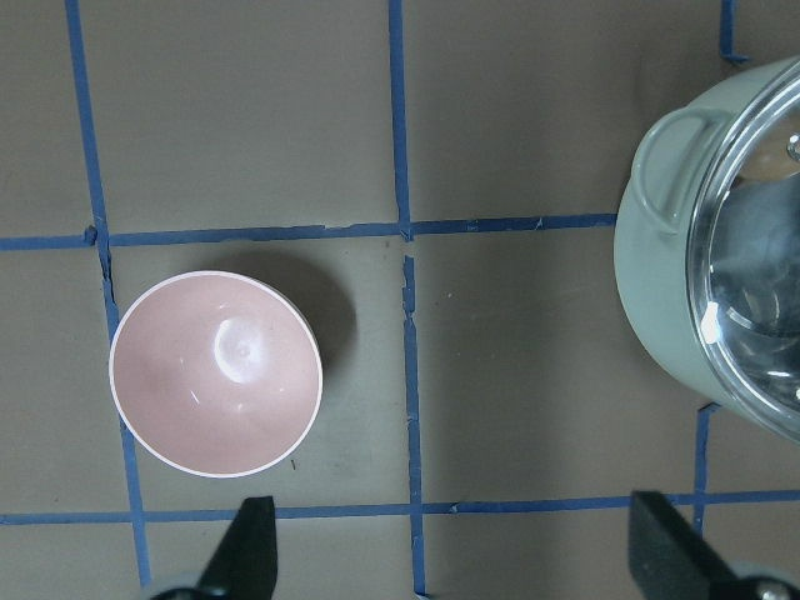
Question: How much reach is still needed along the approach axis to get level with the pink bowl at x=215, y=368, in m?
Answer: Roughly 0.298 metres ahead of the tips.

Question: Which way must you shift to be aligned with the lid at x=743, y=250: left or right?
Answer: Going by the photo, right.

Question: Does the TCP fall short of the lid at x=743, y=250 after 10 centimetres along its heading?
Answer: Yes.

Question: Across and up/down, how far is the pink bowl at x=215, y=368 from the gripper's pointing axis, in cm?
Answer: You'd move 16.4 centimetres left and 2.9 centimetres down.

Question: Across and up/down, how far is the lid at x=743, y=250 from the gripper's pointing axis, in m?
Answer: Move 0.224 metres right and 0.065 metres up.

